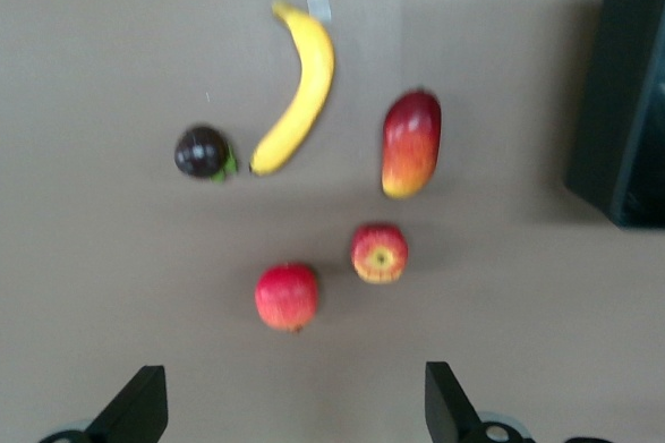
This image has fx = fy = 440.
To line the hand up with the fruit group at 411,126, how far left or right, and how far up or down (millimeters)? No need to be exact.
100 mm to the right, 121 mm up.
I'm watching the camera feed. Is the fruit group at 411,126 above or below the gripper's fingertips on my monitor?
Above.
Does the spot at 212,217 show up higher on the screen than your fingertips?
Yes.
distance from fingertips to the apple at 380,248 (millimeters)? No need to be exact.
342 mm.
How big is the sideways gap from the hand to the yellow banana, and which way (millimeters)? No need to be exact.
43 mm to the left.
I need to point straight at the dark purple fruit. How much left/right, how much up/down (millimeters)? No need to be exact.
127 mm to the left, 92 mm up.
